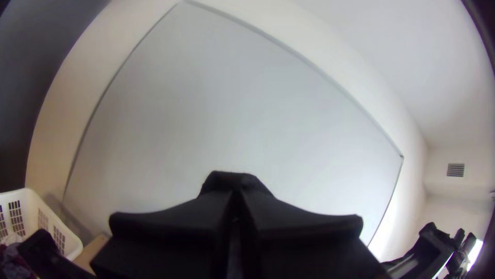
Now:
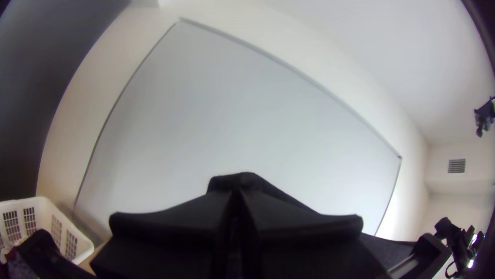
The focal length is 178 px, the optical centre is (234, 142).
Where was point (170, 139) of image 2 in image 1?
[166, 127]
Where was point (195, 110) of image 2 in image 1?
[194, 96]
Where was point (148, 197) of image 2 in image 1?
[139, 191]
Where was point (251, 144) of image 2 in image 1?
[254, 135]
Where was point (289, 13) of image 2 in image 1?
[297, 2]
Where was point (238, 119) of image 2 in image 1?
[242, 107]
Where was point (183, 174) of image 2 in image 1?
[179, 167]
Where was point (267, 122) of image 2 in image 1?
[273, 112]
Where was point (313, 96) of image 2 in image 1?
[320, 88]
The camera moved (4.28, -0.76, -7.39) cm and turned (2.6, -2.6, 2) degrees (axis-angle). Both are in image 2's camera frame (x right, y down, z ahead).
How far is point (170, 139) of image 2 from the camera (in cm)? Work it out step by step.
Match in image 1: (166, 127)
Lens distortion: small
With the camera's turn undone = (166, 127) rotated by (-2.6, 2.6, -2) degrees = (175, 137)
Shift in x = 175 − 170 = 5 px, too small to triangulate
Estimated depth ≈ 81.5 cm
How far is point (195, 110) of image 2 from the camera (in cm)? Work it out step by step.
Match in image 1: (194, 96)
Lens distortion: small
With the camera's turn undone = (194, 96) rotated by (-2.6, 2.6, -2) degrees = (201, 106)
Shift in x = 201 − 195 = 6 px, too small to triangulate
Estimated depth ≈ 84.1 cm
